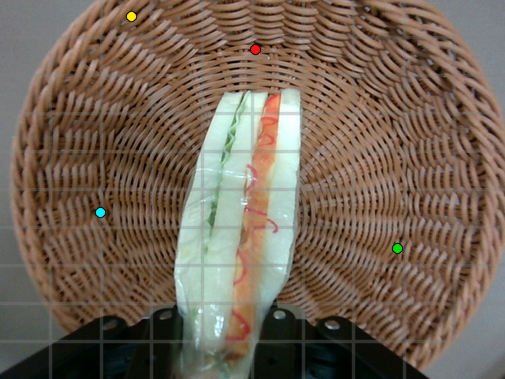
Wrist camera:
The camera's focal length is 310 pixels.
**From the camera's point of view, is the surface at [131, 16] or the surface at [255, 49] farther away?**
surface at [255, 49]

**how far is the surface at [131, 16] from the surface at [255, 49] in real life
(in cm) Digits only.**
7.6

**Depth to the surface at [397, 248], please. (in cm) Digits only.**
22.8

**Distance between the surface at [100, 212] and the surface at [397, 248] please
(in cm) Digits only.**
22.2

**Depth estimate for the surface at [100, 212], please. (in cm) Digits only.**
22.5

